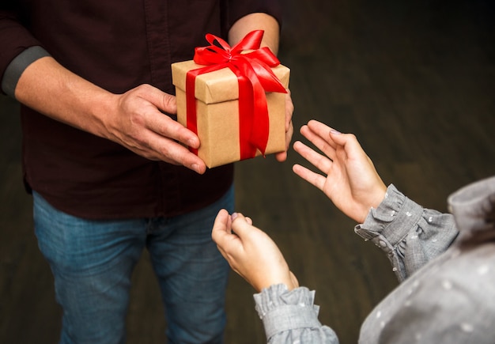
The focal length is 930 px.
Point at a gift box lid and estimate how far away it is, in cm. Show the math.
Position in the image: (216, 81)
Edges: (173, 81), (287, 82)
Size in the image = √((287 − 173)² + (82 − 81)²) = 114 px
Actual size ≈ 16.6 cm
Distance from the camera = focal length × actual size ÷ size in the image = 930 × 16.6 ÷ 114 = 135.4 cm
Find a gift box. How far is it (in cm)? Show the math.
Position in the image: (232, 106)
Edges: (181, 62), (284, 150)
Size in the image = √((284 − 181)² + (150 − 62)²) = 135 px
Actual size ≈ 20.4 cm
Distance from the camera = focal length × actual size ÷ size in the image = 930 × 20.4 ÷ 135 = 140.5 cm
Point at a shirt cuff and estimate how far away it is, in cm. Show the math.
Position in the image: (286, 309)
Edges: (256, 307), (318, 311)
Size in the image = √((318 − 256)² + (311 − 307)²) = 62 px
Actual size ≈ 8.5 cm
Distance from the camera = focal length × actual size ÷ size in the image = 930 × 8.5 ÷ 62 = 127.5 cm
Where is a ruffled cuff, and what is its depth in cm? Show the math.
Position in the image: (391, 226)
Edges: (394, 186), (398, 279)
Size in the image = √((398 − 394)² + (279 − 186)²) = 93 px
Actual size ≈ 14.5 cm
Distance from the camera = focal length × actual size ÷ size in the image = 930 × 14.5 ÷ 93 = 145.0 cm
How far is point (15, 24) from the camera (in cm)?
148.7
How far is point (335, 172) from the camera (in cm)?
153.0
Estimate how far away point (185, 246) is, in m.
1.70
